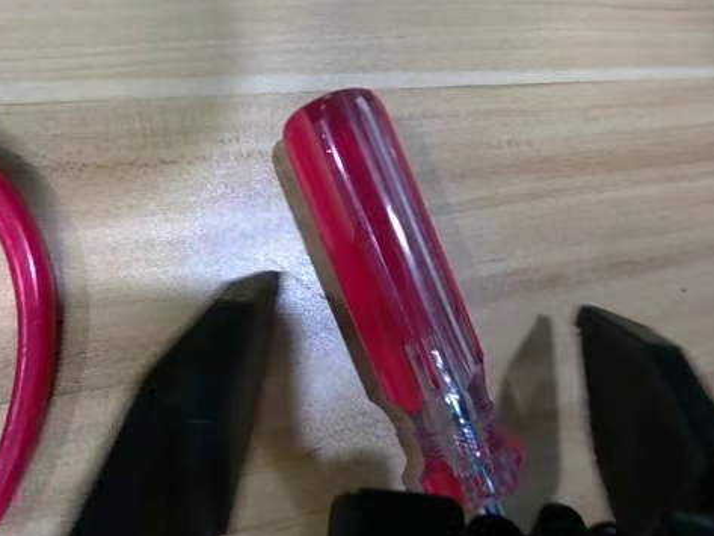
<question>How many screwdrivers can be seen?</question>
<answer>Just one</answer>
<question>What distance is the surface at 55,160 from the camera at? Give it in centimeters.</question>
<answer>12.3 cm.</answer>
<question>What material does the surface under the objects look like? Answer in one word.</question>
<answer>Wood</answer>
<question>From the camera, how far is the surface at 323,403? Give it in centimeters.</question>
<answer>12.2 cm.</answer>
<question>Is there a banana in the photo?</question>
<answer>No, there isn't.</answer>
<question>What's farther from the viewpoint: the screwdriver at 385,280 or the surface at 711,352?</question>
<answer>The surface at 711,352.</answer>
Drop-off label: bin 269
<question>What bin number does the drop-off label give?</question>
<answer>Bin 269</answer>
